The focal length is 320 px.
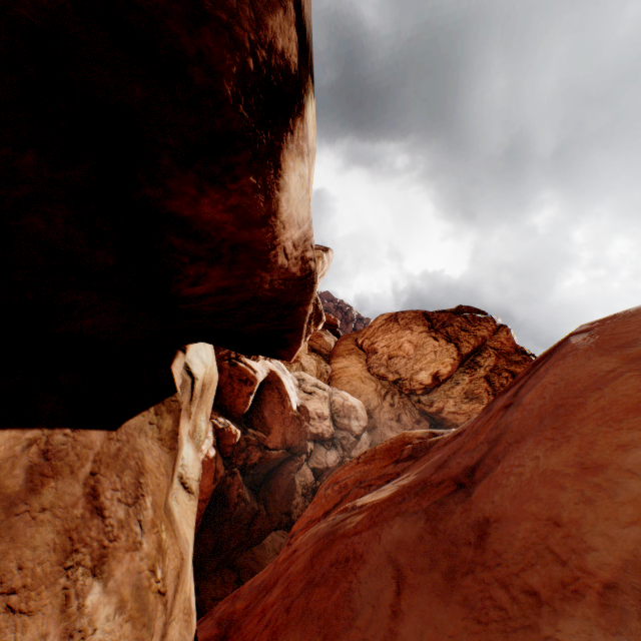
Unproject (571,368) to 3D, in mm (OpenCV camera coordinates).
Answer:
(2931, 556, 3744)

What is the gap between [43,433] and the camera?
2430mm

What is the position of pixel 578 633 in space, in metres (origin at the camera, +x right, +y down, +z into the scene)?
(1.17, 1.41, 1.45)

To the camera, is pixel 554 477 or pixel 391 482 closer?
pixel 554 477

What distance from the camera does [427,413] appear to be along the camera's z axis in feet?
125

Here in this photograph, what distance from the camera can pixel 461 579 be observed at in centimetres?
226

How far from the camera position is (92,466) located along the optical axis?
9.14ft

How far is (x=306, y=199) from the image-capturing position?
7.86ft

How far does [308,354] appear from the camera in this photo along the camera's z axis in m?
44.4

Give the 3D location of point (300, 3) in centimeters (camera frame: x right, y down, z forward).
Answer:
(-11, -183, 185)

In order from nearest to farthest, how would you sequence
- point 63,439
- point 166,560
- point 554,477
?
point 554,477
point 63,439
point 166,560

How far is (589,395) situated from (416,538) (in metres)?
2.13

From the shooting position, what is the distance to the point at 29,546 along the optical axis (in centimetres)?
220

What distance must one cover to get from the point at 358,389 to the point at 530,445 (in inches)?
1525

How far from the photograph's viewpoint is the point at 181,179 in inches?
66.2

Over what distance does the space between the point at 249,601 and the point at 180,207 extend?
5.60m

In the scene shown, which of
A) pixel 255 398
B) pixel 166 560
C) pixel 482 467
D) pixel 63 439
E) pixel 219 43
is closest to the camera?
pixel 219 43

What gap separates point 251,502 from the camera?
20.2m

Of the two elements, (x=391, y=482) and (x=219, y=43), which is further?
(x=391, y=482)

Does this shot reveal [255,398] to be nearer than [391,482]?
No

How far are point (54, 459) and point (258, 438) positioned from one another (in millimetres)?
18565

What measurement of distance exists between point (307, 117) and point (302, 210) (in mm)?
621

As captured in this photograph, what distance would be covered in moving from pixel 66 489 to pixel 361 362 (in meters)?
41.2
